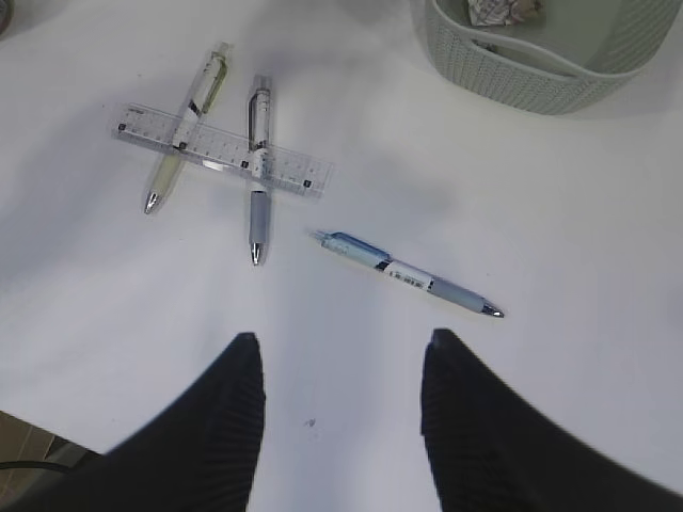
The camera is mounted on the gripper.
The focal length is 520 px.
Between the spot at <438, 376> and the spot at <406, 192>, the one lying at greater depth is the spot at <406, 192>.
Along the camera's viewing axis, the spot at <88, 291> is 390 mm out.
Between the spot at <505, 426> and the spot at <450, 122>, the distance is 350 mm.
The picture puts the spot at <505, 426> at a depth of 79 mm.
